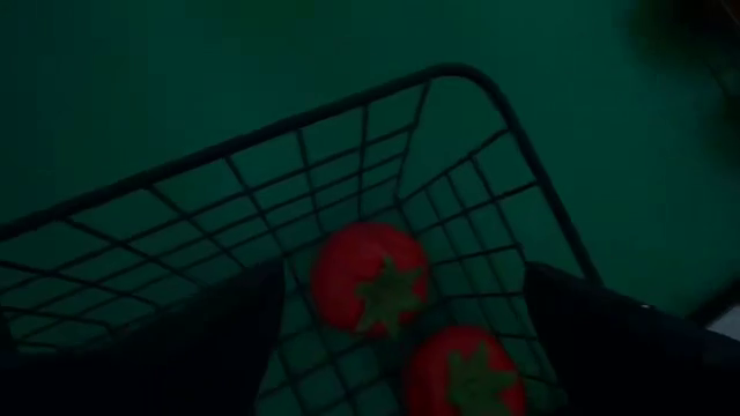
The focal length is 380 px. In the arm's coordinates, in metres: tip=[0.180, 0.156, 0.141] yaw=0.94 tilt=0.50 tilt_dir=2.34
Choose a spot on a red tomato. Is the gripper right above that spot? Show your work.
Red tomato: pixel (371, 266)
Where the gripper would land: (376, 267)
Gap right in the picture: about -0.003 m
Gap up in the picture: about 0.000 m
Picture right, in the arm's axes = (cos(yaw), sin(yaw)) = (cos(0.94), sin(0.94)) = (0.590, 0.808)
Picture up, in the arm's axes = (-sin(yaw), cos(yaw)) = (-0.808, 0.590)
Move = gap right * picture right + gap up * picture up = -0.003 * (0.590, 0.808) + 0.000 * (-0.808, 0.590) = (-0.002, -0.002) m
Target = tip + move = (0.180, 0.156) + (-0.002, -0.002) = (0.178, 0.154) m
Distance to move = sqrt((-0.002)^2 + (-0.002)^2) = 0.003 m
Lined up (within 0.02 m)? 0.003 < 0.02, so yes
